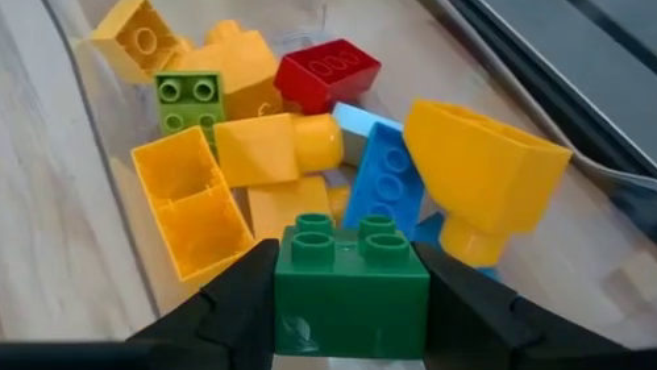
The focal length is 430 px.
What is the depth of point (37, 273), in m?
0.219
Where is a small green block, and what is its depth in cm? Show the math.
Pixel: (352, 281)
Endpoints: (274, 282), (428, 289)
Size in pixels = sqrt((428 - 274)^2 + (289 - 282)^2) = 154 px
Real size: about 3.1 cm
Depth = focal length * real size / size in pixels = 430 * 3.1 / 154 = 8.7 cm
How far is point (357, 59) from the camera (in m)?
0.258
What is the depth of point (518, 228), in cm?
17.1
